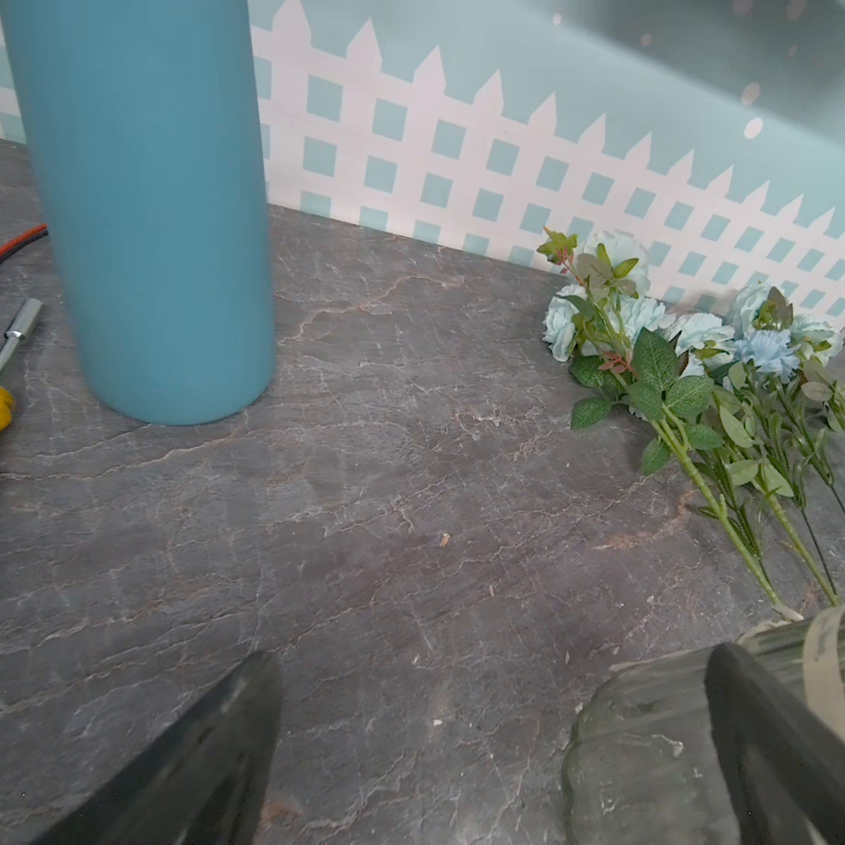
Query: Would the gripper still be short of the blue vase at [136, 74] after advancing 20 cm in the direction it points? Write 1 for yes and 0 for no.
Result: 0
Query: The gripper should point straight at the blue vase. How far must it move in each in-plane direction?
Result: Left 12.2 cm, up 11.1 cm.
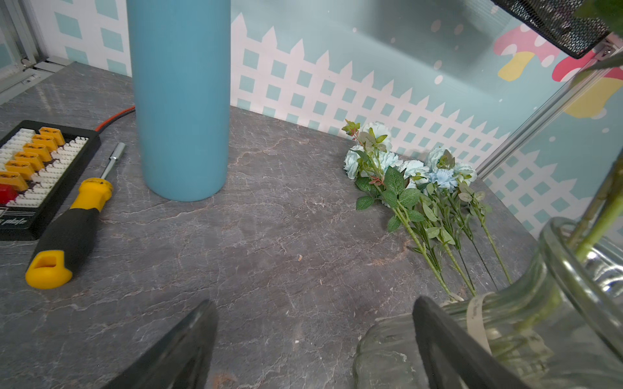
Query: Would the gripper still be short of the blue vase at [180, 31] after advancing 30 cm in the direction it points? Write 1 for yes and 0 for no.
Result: 0
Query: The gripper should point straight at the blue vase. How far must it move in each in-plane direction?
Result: Left 10.2 cm, up 11.3 cm.
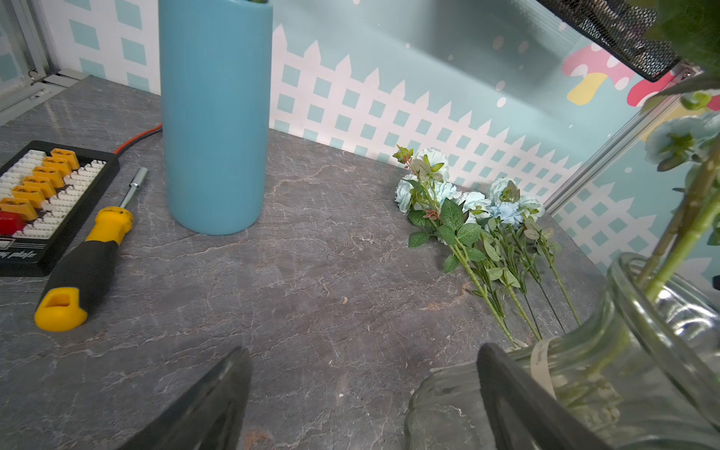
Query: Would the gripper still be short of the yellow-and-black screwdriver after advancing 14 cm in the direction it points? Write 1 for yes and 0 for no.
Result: 0
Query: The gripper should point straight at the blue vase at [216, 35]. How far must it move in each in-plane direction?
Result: Left 9.9 cm, up 11.5 cm.
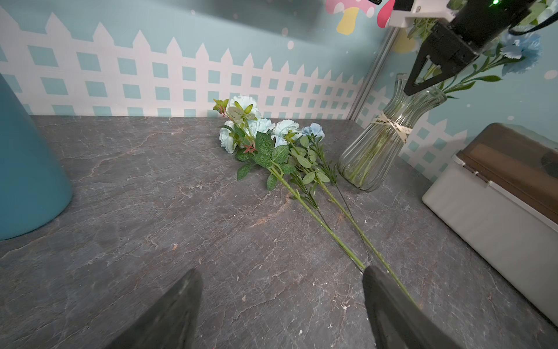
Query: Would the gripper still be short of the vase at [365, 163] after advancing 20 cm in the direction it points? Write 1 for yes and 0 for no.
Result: 1
